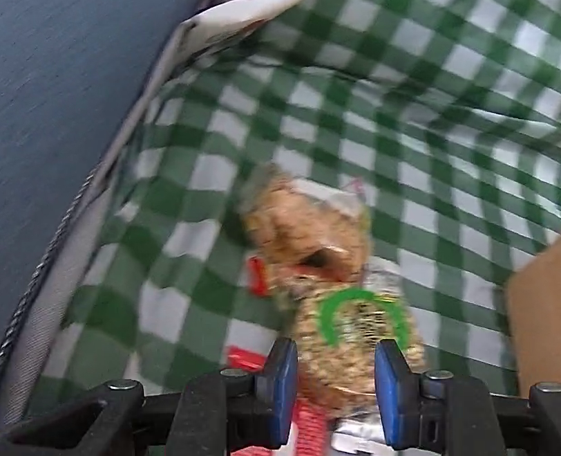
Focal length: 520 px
Input: Locate a red wrapper and estimate the distance from the camera (inches).
Output: (310, 449), 10.2 inches
